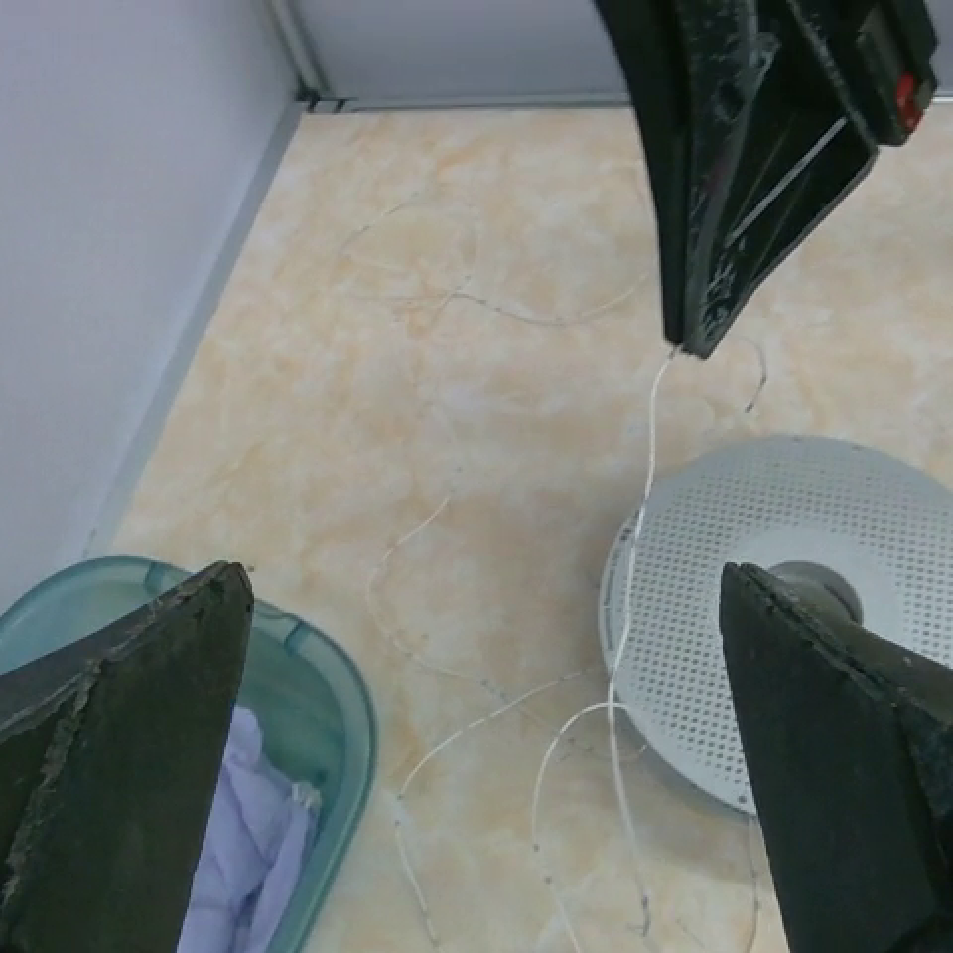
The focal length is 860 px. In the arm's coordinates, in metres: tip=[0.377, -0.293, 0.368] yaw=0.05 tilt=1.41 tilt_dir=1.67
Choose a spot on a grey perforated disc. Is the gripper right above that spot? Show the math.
Grey perforated disc: pixel (811, 505)
Spot straight below the gripper: (664, 849)
Offset right in the image ~ 0.096 m
Offset up in the image ~ 0.154 m
Image right, in the arm's axes = (cos(yaw), sin(yaw)) = (cos(0.05), sin(0.05)) = (0.999, 0.050)
Image up, in the arm's axes = (-sin(yaw), cos(yaw)) = (-0.050, 0.999)
Move = offset right * image right + offset up * image up = 0.096 * (0.999, 0.050) + 0.154 * (-0.050, 0.999) = (0.088, 0.159) m
New position = tip + move = (0.377, -0.293) + (0.088, 0.159) = (0.465, -0.134) m
Length of the move = sqrt(0.088**2 + 0.159**2) = 0.182 m
Lined up (within 0.02 m)? 0.182 >= 0.02, so no
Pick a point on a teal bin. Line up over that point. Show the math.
Teal bin: pixel (302, 683)
Spot straight below the gripper: (664, 849)
Offset right in the image ~ -0.181 m
Offset up in the image ~ 0.082 m
Image right, in the arm's axes = (cos(yaw), sin(yaw)) = (cos(0.05), sin(0.05)) = (0.999, 0.050)
Image up, in the arm's axes = (-sin(yaw), cos(yaw)) = (-0.050, 0.999)
Move = offset right * image right + offset up * image up = -0.181 * (0.999, 0.050) + 0.082 * (-0.050, 0.999) = (-0.185, 0.073) m
New position = tip + move = (0.377, -0.293) + (-0.185, 0.073) = (0.192, -0.220) m
Length of the move = sqrt((-0.185)**2 + 0.073**2) = 0.199 m
Lined up to begin with (within 0.02 m)? 0.199 >= 0.02, so no
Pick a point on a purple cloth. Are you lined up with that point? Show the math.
Purple cloth: pixel (261, 822)
Spot straight below the gripper: (664, 849)
Offset right in the image ~ -0.199 m
Offset up in the image ~ 0.012 m
Image right, in the arm's axes = (cos(yaw), sin(yaw)) = (cos(0.05), sin(0.05)) = (0.999, 0.050)
Image up, in the arm's axes = (-sin(yaw), cos(yaw)) = (-0.050, 0.999)
Move = offset right * image right + offset up * image up = -0.199 * (0.999, 0.050) + 0.012 * (-0.050, 0.999) = (-0.199, 0.002) m
New position = tip + move = (0.377, -0.293) + (-0.199, 0.002) = (0.178, -0.291) m
Length of the move = sqrt((-0.199)**2 + 0.002**2) = 0.199 m
Lined up (within 0.02 m)? 0.199 >= 0.02, so no
